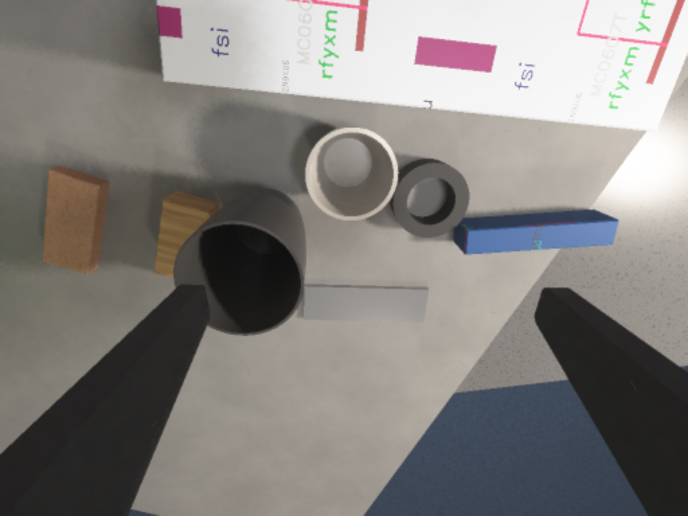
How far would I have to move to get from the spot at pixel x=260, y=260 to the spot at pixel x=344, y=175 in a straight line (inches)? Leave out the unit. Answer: 3.3
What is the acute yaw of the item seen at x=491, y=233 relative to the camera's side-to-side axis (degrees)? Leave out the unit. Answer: 3
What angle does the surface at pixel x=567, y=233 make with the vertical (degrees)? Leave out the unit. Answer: 90
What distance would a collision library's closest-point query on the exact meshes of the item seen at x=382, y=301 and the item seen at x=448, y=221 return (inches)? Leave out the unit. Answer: 1.9
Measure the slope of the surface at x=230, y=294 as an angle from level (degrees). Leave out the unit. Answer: 88
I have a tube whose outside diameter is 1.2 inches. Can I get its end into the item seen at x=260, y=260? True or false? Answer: True
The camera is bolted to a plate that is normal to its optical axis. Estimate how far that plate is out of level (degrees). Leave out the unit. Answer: 24
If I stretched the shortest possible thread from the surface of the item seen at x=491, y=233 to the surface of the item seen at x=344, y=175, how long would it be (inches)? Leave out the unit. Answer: 2.5
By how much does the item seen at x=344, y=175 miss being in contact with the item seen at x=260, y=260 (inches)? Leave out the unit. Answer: 0.6
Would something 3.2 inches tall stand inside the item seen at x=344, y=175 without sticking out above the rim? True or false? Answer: False
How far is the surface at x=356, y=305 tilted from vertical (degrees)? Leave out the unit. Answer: 90
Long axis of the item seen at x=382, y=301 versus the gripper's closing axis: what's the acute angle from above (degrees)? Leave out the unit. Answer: 2
